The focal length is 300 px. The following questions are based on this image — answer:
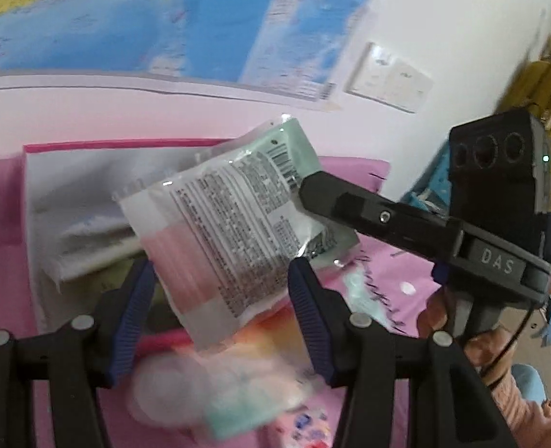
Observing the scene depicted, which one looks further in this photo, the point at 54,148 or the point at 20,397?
the point at 54,148

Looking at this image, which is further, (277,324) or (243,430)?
(277,324)

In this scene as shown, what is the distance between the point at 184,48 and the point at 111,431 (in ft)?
1.149

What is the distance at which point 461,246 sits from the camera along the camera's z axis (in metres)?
0.106

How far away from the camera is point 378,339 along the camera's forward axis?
2.98 inches

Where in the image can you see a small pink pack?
(300,447)

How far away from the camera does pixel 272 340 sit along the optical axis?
0.243m

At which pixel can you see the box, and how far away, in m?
(40, 225), 0.230 m

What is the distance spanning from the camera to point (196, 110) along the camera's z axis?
1.004 feet

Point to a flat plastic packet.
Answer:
[223,245]

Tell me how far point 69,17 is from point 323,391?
435 mm

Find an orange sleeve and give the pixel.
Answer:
[540,442]

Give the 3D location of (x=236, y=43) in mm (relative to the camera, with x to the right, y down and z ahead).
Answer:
(-33, -182, 259)

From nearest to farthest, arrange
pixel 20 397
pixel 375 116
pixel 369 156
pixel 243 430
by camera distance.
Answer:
pixel 20 397 < pixel 243 430 < pixel 375 116 < pixel 369 156

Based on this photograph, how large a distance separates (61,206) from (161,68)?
17.8 cm

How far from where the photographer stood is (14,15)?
118mm

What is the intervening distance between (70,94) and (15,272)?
0.183 meters

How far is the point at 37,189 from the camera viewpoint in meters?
0.213

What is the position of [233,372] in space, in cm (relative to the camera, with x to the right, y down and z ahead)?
(-2.7, 11.5, 20.6)

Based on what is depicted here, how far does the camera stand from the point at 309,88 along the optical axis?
364mm

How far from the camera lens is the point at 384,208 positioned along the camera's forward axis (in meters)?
0.125
